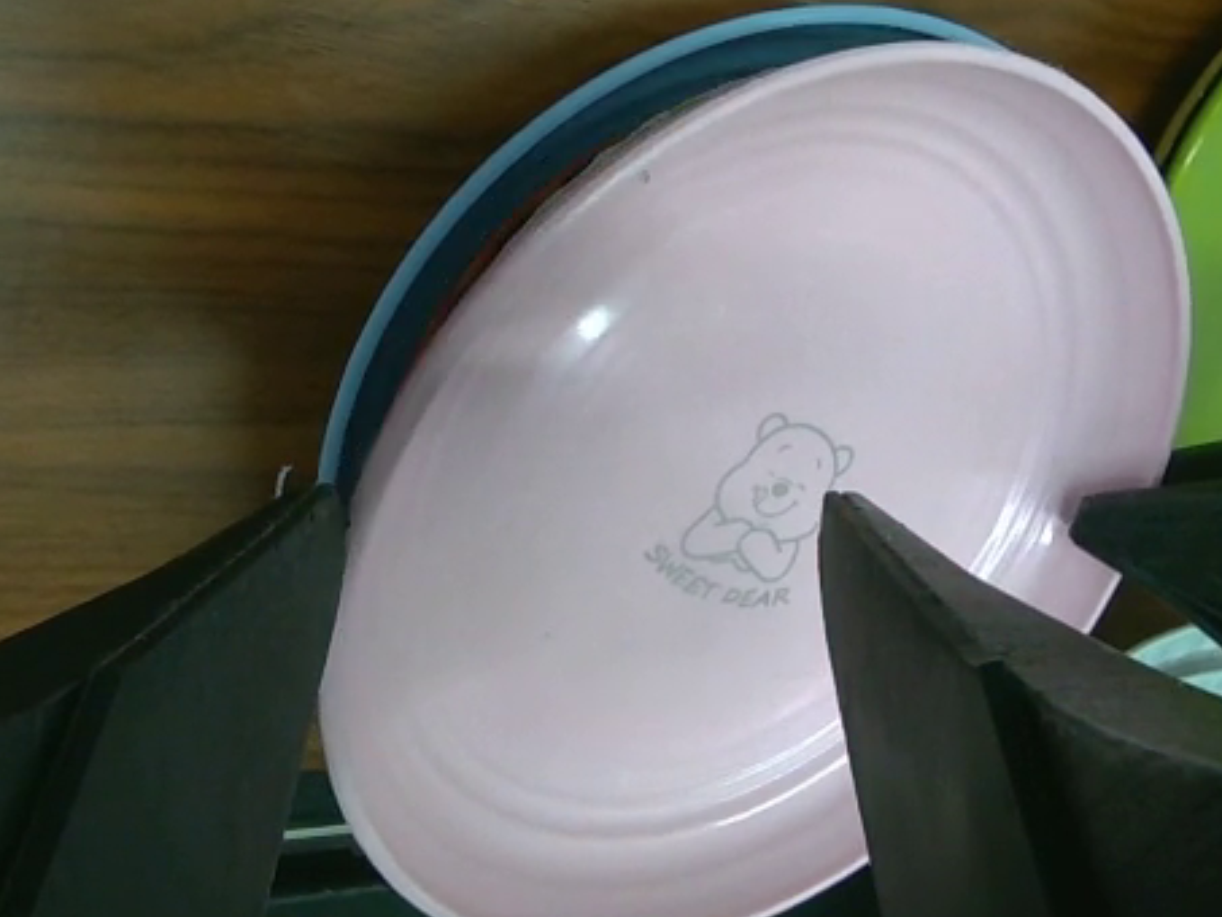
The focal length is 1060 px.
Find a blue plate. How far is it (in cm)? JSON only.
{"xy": [737, 49], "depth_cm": 19.8}
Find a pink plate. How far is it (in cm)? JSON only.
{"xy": [886, 273], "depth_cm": 21.1}
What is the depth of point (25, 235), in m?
0.176
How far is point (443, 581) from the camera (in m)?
0.191
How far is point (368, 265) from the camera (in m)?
0.203
